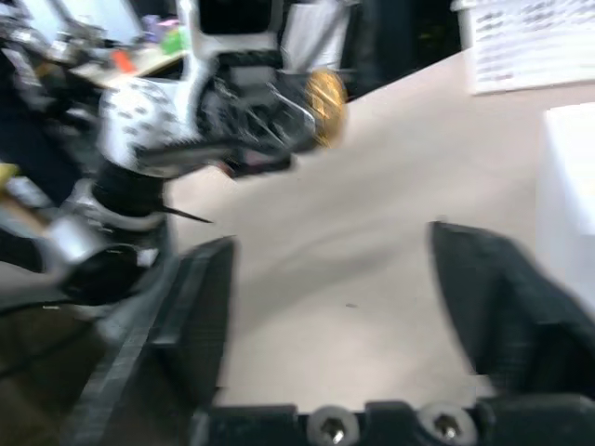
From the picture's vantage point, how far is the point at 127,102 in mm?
252

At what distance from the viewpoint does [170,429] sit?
0.206ft

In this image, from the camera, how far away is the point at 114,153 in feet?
0.894

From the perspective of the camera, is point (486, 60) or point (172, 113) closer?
point (172, 113)

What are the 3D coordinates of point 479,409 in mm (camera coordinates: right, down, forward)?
(27, 27, 52)

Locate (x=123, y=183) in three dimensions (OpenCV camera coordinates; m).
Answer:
(-0.135, -0.032, 0.293)

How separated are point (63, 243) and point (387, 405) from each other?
33.4cm

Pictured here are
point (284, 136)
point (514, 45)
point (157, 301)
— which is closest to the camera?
point (157, 301)

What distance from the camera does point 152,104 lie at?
0.252 m

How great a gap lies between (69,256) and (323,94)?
261 millimetres

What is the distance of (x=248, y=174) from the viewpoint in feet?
0.607

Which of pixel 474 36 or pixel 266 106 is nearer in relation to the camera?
pixel 266 106

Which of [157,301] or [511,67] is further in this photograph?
[511,67]

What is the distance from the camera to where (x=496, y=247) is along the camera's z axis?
7.6 cm

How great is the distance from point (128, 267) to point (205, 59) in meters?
0.222

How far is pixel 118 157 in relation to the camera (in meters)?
0.275

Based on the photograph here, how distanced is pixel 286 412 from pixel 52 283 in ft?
1.069

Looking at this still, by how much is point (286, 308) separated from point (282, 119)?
0.727 ft

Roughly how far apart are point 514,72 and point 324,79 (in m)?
0.466

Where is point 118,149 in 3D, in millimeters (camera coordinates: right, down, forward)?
(-127, -55, 269)

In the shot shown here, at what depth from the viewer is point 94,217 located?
1.035 ft

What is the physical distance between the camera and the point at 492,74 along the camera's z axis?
52.2cm

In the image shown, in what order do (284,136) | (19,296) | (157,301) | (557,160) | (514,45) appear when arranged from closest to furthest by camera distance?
(157,301)
(284,136)
(557,160)
(19,296)
(514,45)
